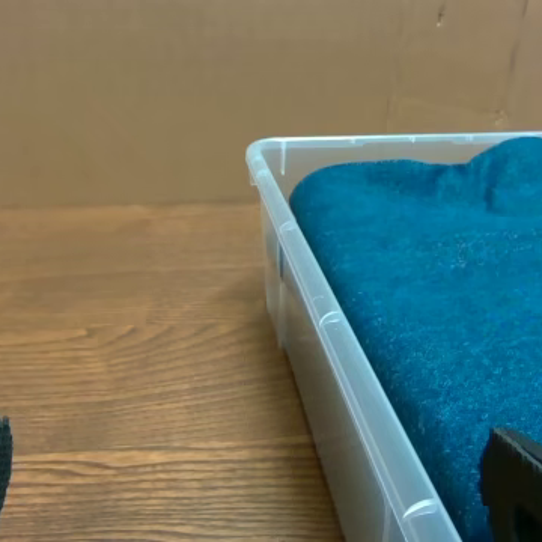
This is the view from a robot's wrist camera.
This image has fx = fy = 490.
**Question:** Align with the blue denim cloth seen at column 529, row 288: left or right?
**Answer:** right

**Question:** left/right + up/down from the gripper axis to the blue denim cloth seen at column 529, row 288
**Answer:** 5.0 in right / 1.2 in down

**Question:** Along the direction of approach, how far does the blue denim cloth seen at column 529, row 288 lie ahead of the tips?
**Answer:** 4.8 in

